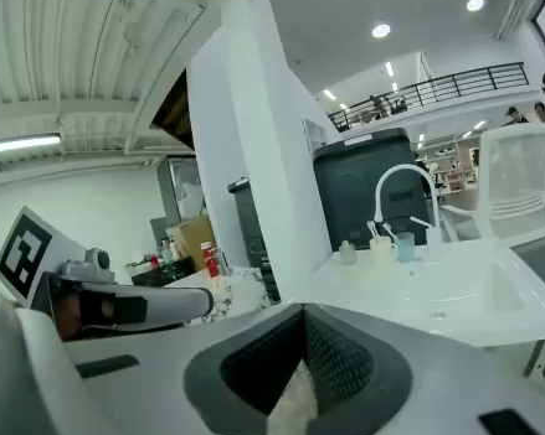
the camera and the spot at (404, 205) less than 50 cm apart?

no

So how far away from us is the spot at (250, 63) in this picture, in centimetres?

72.1 cm

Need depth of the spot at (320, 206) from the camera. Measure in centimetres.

89.3 cm

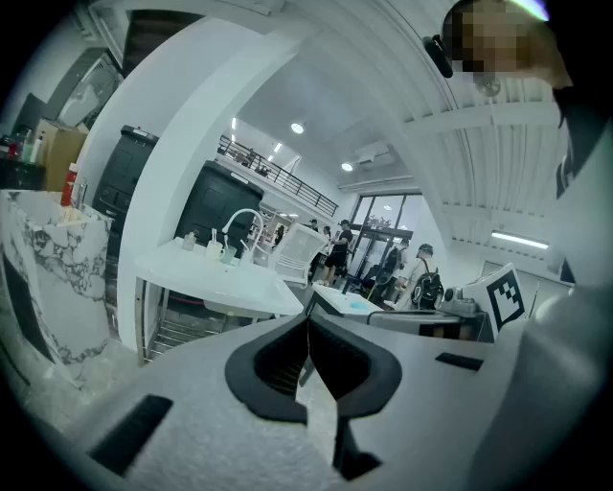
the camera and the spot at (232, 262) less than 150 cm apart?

yes

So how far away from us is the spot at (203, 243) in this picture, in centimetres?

87.1 cm

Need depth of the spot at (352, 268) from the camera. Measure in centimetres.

595.5 cm

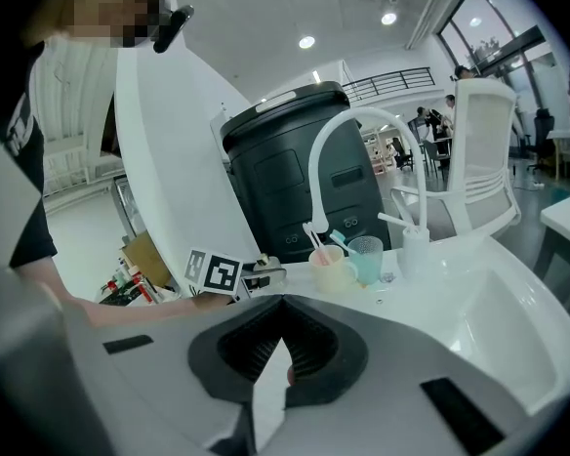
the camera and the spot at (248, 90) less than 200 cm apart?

no

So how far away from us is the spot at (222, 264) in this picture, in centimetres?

22.3 cm

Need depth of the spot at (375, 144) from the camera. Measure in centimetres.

420.6 cm

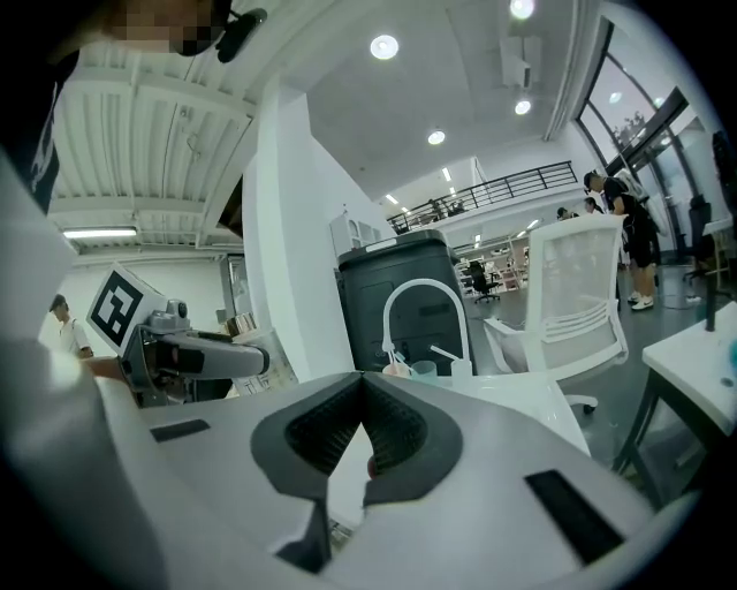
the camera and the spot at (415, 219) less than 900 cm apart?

yes

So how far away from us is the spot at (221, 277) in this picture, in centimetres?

216.0 cm

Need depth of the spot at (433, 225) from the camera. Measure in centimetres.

532.9 cm

